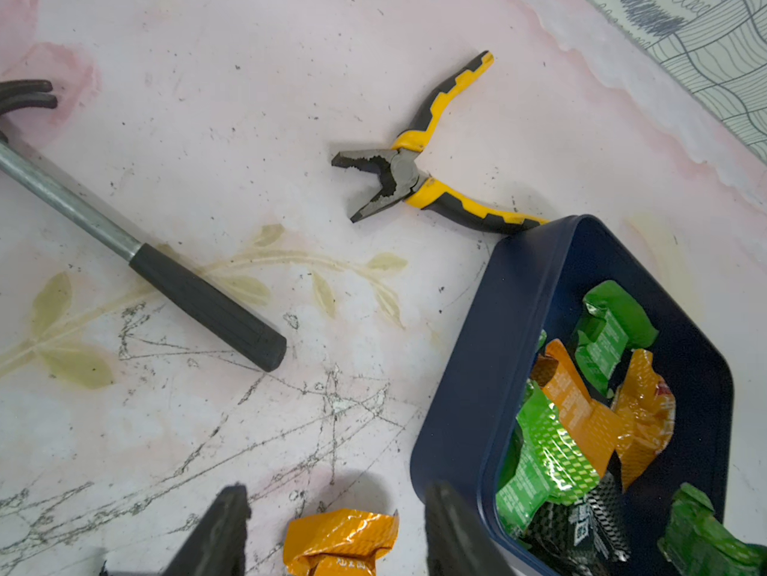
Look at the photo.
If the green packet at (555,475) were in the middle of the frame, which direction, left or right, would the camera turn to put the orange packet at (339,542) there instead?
Left.
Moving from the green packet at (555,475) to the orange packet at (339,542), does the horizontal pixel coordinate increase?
No.
